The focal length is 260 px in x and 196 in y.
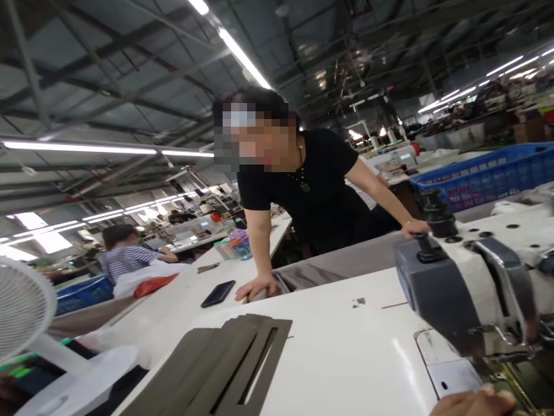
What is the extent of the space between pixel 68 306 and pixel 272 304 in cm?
278.6

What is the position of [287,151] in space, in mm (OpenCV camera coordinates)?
(36, -204, 790)

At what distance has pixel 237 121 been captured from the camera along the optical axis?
2.469ft

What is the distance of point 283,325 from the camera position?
1.477 feet

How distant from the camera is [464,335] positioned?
149 mm

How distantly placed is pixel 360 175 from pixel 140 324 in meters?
0.99

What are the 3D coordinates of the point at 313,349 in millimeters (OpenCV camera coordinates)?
(63, 340, 425)

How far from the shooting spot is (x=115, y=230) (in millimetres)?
2207

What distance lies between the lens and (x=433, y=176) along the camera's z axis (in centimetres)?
153.3

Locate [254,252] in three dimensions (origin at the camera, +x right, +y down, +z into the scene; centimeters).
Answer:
(-7.0, 19.9, 88.6)

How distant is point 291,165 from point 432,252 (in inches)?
26.52

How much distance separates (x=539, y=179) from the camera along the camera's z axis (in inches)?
46.55

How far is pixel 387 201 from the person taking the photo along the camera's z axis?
0.81 meters

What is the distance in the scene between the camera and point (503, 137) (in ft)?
16.14

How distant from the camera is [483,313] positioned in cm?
14.0
